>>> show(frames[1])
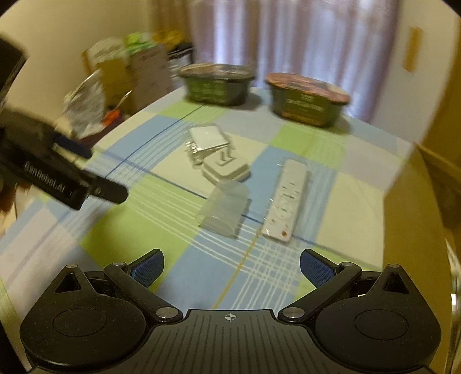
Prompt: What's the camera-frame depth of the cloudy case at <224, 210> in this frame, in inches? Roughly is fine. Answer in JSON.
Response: {"result_in": 11}

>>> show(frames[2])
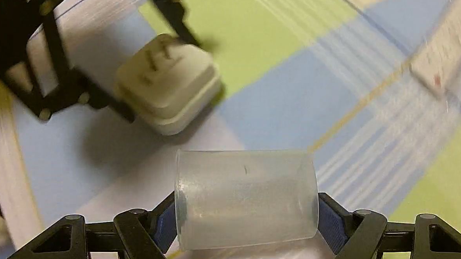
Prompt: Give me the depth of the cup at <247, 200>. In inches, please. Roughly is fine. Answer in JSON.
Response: {"result_in": 5}

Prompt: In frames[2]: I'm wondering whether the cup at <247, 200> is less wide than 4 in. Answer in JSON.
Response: {"result": true}

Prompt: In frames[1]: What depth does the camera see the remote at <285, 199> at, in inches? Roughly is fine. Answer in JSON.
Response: {"result_in": 12}

